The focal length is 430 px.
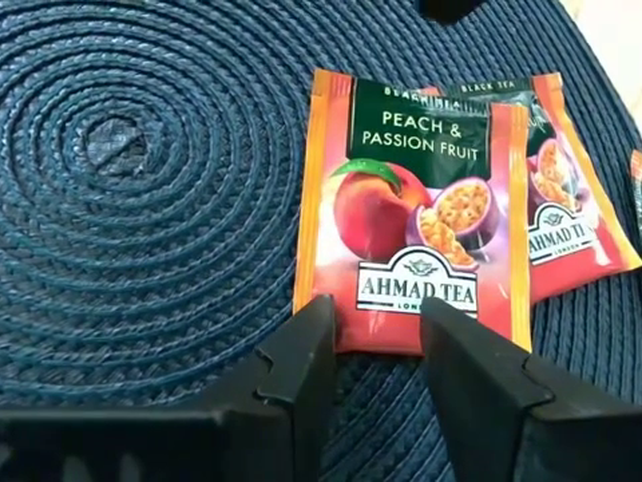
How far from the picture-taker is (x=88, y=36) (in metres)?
0.111

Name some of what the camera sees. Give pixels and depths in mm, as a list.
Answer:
- dark round mat [86, 201]: 99 mm

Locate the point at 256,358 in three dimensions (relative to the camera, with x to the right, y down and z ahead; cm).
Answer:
(-1.1, 1.9, 7.2)

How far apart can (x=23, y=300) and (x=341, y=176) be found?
7.3 cm

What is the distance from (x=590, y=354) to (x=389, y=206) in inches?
2.88

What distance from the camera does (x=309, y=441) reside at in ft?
0.253

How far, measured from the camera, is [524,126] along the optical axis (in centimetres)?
12.2

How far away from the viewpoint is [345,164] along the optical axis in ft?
0.354

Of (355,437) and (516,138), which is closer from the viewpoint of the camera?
(355,437)

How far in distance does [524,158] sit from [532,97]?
2.6 centimetres

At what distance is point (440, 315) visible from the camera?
0.305ft

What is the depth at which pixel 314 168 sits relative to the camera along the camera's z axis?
0.354ft

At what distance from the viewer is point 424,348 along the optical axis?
99 millimetres

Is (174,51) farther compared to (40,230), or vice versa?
(174,51)

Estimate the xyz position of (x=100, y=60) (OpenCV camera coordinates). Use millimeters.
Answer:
(-54, -45, 110)

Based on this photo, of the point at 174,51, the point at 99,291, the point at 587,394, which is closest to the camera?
the point at 587,394

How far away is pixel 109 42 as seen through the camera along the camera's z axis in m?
0.112

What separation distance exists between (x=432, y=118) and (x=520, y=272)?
0.047m
